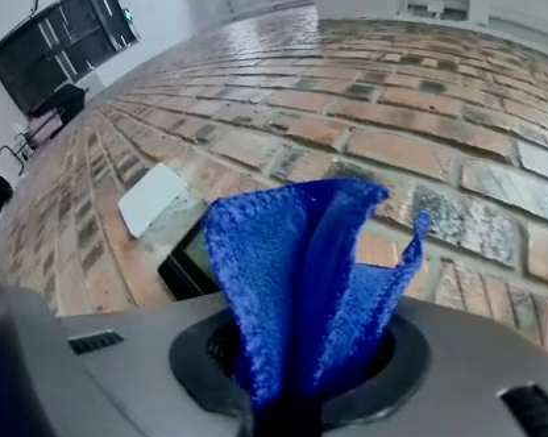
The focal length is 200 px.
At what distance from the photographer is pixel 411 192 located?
0.469 ft

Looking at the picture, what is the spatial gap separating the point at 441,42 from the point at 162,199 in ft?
2.34

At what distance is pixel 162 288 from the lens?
0.583ft

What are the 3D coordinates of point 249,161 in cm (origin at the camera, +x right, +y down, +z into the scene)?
(-3.0, -6.7, 23.1)

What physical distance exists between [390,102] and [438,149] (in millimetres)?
109

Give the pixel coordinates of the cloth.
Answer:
(301,279)

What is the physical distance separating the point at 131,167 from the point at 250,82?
11.73 inches

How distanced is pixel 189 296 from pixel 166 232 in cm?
9.0

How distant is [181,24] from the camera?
3019 mm

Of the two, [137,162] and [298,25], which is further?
[298,25]

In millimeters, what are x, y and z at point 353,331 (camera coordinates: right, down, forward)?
(27, 42, 65)

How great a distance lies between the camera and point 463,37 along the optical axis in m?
0.27

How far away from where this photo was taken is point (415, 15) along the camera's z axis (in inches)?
18.76

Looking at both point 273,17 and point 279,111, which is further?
point 273,17

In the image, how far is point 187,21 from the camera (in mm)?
3031

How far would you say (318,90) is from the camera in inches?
10.92

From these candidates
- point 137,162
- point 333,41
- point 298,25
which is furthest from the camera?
point 298,25

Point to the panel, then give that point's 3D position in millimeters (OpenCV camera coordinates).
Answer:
(190, 259), at (-70, 36, 169)

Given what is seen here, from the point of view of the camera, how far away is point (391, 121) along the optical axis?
191mm
